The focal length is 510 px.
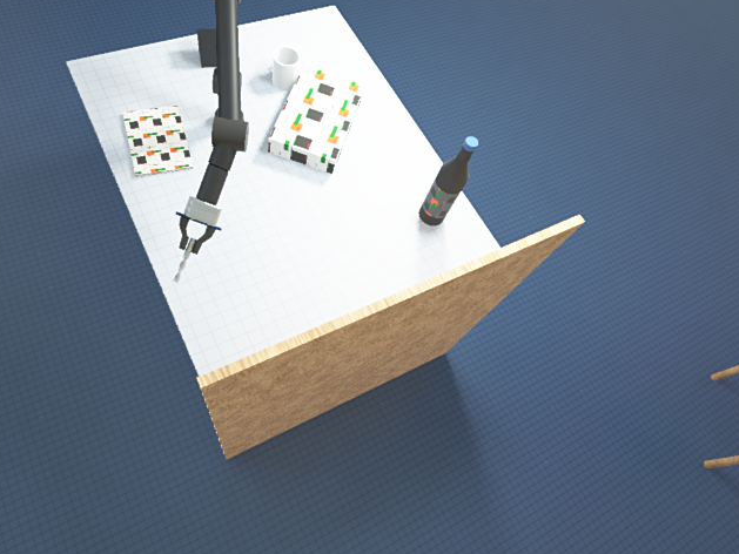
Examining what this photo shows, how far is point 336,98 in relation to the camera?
60.22 inches

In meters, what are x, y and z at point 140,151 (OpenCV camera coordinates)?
(-0.618, -0.336, 1.366)

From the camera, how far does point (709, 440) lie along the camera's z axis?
2.069 m

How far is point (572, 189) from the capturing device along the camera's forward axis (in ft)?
8.314

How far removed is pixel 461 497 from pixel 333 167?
1.194 m

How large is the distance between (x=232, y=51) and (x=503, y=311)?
4.859ft

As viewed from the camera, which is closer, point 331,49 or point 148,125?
point 148,125

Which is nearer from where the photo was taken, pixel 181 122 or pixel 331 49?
pixel 181 122

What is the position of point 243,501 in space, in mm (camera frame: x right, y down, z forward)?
(-409, 732, 1618)

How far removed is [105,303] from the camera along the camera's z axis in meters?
1.817

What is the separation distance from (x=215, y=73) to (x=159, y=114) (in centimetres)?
23.6

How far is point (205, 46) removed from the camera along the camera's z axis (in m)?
1.494

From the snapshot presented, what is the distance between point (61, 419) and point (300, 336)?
1170 mm

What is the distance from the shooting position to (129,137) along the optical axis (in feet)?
4.527

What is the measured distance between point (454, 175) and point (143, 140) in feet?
2.742

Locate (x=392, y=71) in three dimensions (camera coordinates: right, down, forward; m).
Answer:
(0.113, -1.037, 2.659)

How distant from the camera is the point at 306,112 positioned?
148.2cm

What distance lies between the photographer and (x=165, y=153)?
1.380m

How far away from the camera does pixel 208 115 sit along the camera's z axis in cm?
147.9

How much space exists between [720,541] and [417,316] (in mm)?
1601
